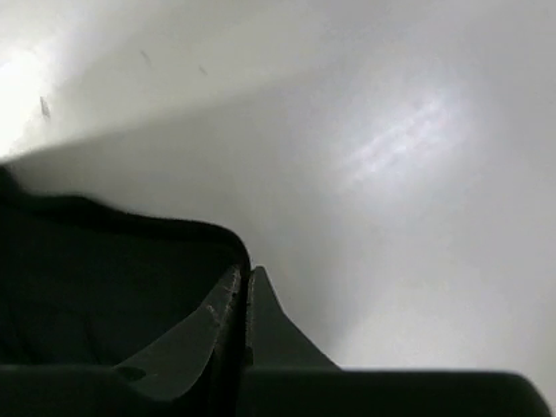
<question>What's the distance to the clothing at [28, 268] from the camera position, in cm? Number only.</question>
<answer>24.3</answer>
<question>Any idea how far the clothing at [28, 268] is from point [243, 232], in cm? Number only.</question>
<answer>10.2</answer>
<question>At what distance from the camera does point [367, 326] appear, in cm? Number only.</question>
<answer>29.9</answer>
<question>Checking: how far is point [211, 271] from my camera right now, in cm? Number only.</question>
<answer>26.1</answer>
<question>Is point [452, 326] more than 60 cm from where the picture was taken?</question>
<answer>No</answer>
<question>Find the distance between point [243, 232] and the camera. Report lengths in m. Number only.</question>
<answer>0.258</answer>
